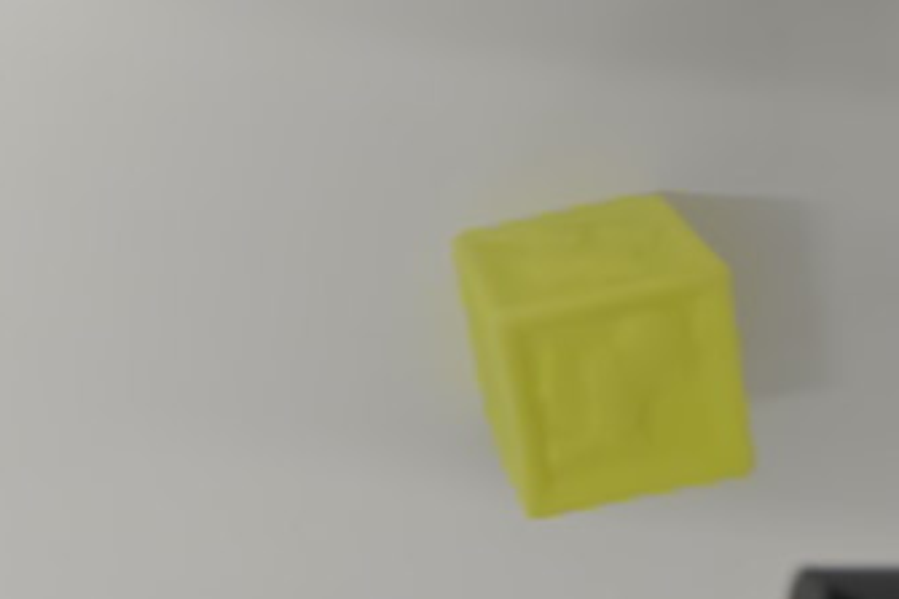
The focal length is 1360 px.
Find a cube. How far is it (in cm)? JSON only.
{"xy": [602, 318], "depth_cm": 31.3}
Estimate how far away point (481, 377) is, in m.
0.361
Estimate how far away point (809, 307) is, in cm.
36.1
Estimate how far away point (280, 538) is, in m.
0.384
